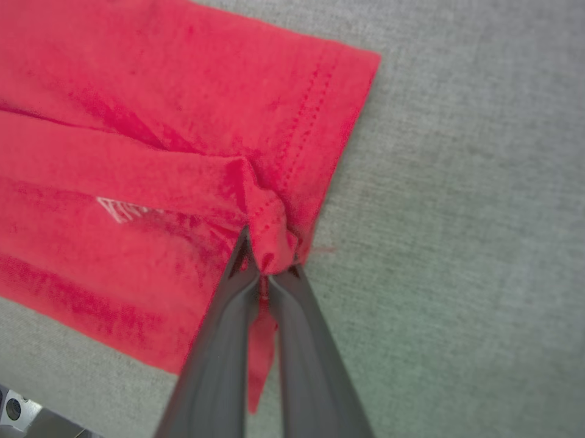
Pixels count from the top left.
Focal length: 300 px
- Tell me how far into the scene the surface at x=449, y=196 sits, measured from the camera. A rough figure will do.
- 10 cm
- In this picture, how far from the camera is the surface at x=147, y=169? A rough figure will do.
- 10 cm
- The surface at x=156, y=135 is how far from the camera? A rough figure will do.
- 10 cm
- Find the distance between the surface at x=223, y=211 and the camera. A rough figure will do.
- 10 cm
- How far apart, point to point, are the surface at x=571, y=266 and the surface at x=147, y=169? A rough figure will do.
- 14 cm
